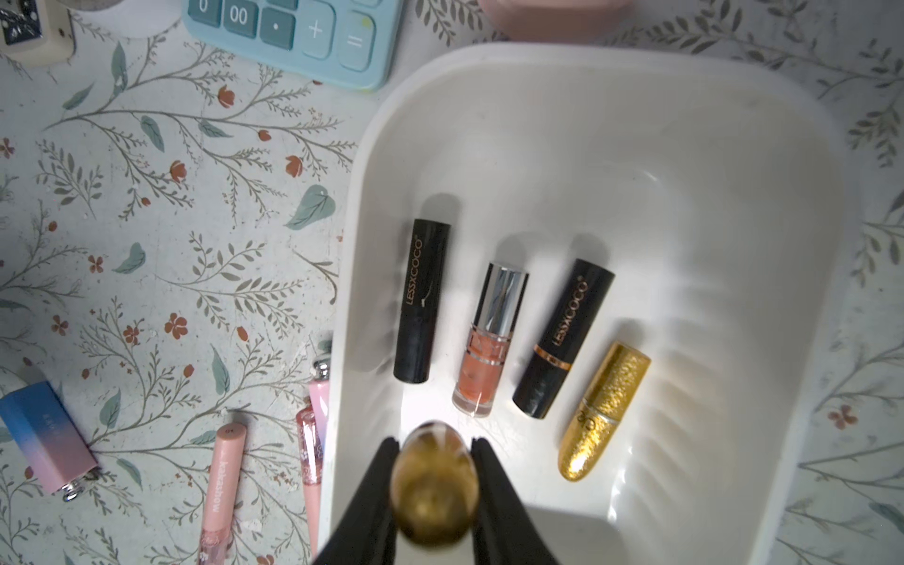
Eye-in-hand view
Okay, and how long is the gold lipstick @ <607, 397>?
About 2.9 inches.
